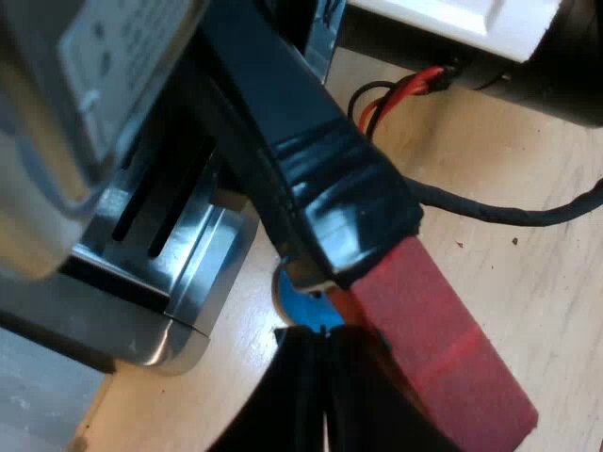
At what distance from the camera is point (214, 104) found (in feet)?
0.387

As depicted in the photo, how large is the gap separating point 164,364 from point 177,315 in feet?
0.072

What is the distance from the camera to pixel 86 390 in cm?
22.4

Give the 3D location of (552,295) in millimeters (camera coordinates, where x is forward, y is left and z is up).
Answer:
(346, -146, -33)

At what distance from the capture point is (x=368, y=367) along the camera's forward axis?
94 millimetres

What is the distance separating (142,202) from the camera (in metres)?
0.240

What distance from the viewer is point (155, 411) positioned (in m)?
0.276

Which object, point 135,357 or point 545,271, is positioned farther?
point 545,271

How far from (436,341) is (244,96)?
6.2 cm

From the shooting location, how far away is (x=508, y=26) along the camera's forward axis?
128mm

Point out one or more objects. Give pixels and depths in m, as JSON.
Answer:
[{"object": "pale wooden counter", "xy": [528, 301], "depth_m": 0.340}]

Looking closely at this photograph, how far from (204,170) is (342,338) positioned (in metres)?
0.158

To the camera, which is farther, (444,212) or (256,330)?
(444,212)

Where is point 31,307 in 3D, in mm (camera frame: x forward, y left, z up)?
(221, 106, -26)

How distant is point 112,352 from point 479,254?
21.3cm

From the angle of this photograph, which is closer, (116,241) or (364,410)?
(364,410)

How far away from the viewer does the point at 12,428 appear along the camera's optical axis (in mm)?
213

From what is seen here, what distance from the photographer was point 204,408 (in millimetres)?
282
